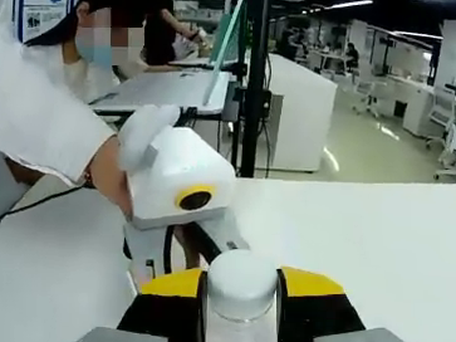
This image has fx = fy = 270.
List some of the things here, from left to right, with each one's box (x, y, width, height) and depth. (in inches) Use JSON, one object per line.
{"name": "white office chair", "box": [352, 78, 21, 35], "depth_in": 169.3}
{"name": "white office chair", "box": [368, 80, 21, 38], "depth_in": 162.1}
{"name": "white cabinet", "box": [403, 87, 35, 50], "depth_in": 126.5}
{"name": "white office chair", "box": [426, 88, 30, 60], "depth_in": 109.5}

